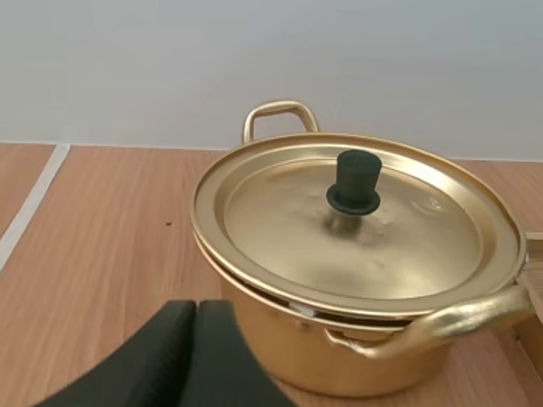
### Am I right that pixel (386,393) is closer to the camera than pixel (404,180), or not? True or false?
True.

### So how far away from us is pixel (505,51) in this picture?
~45.4 centimeters.

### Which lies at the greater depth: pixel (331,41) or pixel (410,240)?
Pixel (331,41).

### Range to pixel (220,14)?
~42.7 centimeters.

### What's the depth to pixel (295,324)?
~23.9 centimeters.

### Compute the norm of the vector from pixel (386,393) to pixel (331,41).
~28.1 centimeters.

